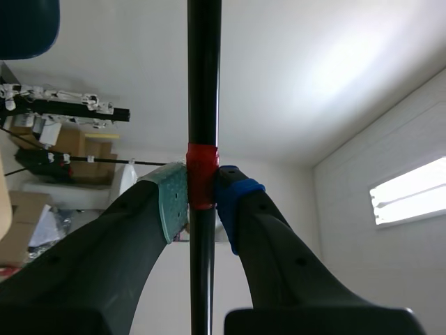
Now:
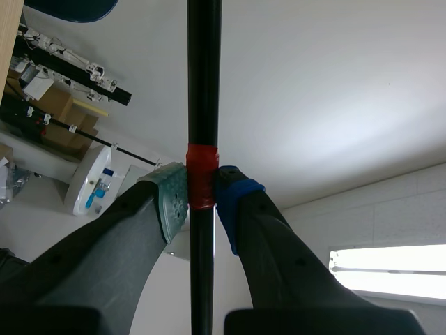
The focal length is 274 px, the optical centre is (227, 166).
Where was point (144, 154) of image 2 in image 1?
[165, 161]
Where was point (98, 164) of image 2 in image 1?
[126, 182]
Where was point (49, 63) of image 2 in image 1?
[50, 109]
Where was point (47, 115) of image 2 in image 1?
[66, 155]
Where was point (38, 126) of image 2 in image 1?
[64, 168]
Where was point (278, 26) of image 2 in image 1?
out of view
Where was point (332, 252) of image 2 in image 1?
[371, 191]
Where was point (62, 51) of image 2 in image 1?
[56, 94]
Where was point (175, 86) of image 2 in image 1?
[164, 86]
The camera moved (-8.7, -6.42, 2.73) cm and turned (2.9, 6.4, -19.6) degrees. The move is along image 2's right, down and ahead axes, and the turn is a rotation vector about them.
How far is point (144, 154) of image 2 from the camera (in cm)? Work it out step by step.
In image 1: (165, 161)
Lens distortion: small
Without the rotation = (165, 161) rotated by (-2.9, -6.4, 19.6) degrees = (136, 148)
Parallax in x = 136 − 144 = -8 px, too small to triangulate
Depth ≈ 267.8 cm
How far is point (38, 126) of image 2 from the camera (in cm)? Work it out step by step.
In image 1: (64, 168)
Lens distortion: small
Without the rotation = (64, 168) rotated by (-2.9, -6.4, 19.6) degrees = (28, 118)
Parallax in x = 28 − 38 = -10 px
Pixels from centre = 28 − 227 = -199 px
Depth = (focal length × move right − pixels from centre × move ahead) ÷ parallax = (274 × (-8.7) − (-199) × 2.73) ÷ (-10) = (-2383.8 − (-543.27)) ÷ (-10) = -1840.53 ÷ (-10) = 184.1 cm
